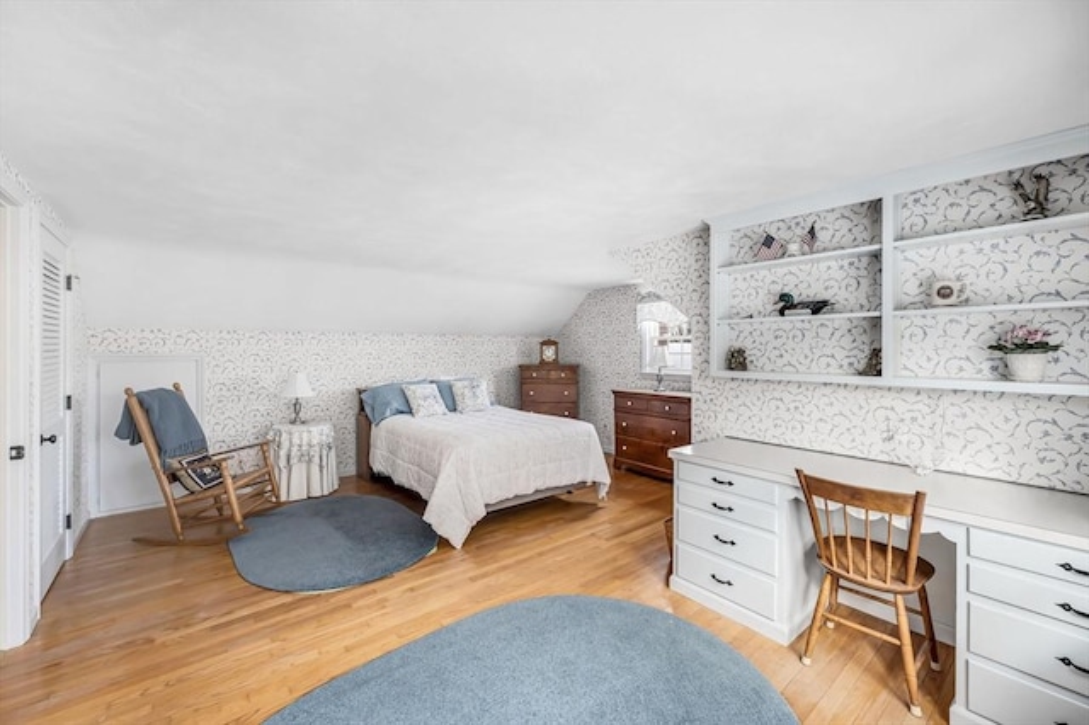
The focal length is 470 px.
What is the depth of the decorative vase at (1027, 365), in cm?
201.6
